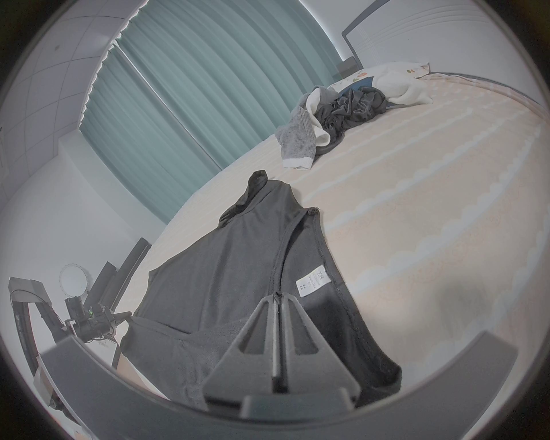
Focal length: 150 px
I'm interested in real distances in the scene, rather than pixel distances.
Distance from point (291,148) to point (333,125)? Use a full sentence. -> The vector from point (333,125) to point (291,148) has a length of 0.129 meters.
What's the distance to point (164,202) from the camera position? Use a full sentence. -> The camera depth at point (164,202) is 2.029 meters.
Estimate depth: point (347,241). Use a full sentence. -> Point (347,241) lies at roughly 0.141 meters from the camera.
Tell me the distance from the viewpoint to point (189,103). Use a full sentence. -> The distance from the camera to point (189,103) is 1.158 meters.
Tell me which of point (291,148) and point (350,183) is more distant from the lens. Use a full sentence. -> Between point (291,148) and point (350,183), the object deeper in the scene is point (291,148).
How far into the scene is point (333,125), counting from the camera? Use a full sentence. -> Looking through the camera, point (333,125) is about 0.324 meters away.
